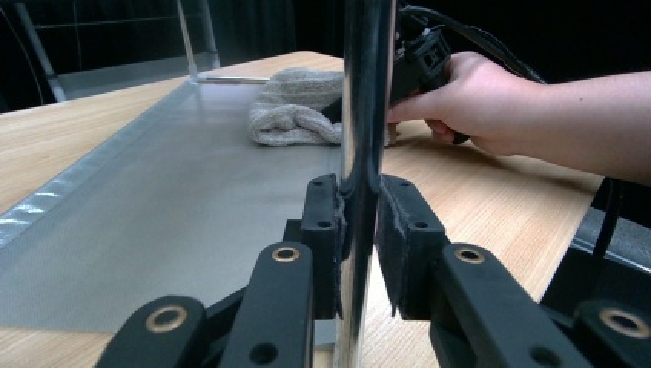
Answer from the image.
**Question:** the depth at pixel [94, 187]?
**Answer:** Roughly 29.9cm

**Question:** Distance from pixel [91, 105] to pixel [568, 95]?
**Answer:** Roughly 56.8cm

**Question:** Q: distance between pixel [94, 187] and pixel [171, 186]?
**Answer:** Roughly 6.8cm

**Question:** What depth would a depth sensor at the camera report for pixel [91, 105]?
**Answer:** Roughly 47.1cm

